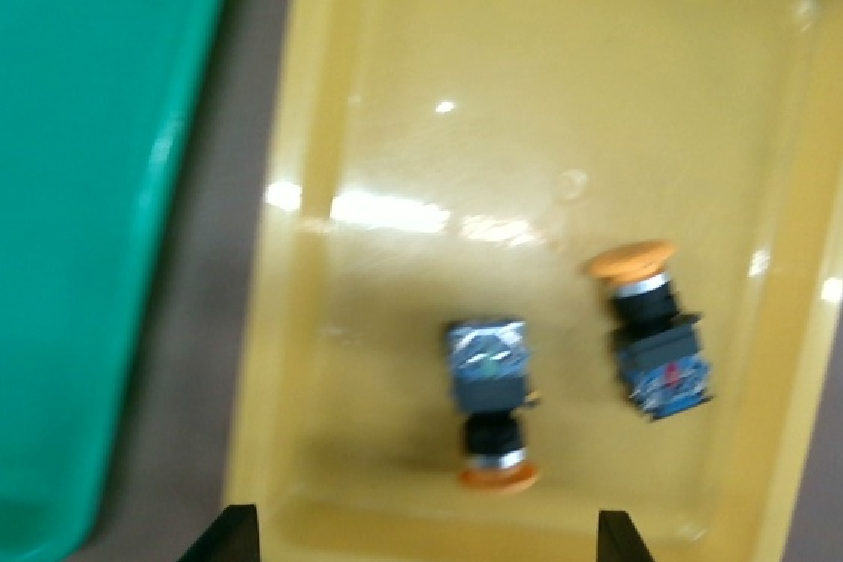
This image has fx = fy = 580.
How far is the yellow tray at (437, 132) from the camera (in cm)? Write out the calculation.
Physical size ≈ 26.5 cm
Edges: (262, 221), (841, 298)
Size in pixels = √((841 - 262)² + (298 - 221)²) = 584 px
Depth = focal length · physical size / size in pixels = 580 · 26.5 / 584 = 26.3 cm
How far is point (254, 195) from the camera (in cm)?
26.4
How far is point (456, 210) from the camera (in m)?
0.275
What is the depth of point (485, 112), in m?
0.272
